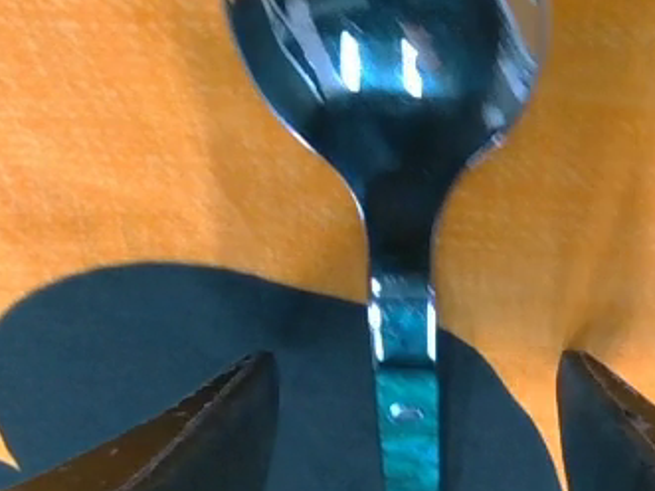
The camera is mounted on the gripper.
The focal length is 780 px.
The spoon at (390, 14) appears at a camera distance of 9 cm.
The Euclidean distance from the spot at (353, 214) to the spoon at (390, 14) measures 5 cm.
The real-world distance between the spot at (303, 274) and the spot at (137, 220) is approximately 3 cm.
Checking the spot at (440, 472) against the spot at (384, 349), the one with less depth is the spot at (384, 349).
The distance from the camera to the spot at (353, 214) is 13 cm.
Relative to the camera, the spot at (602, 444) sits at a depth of 11 cm.
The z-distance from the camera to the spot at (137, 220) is 14 cm.
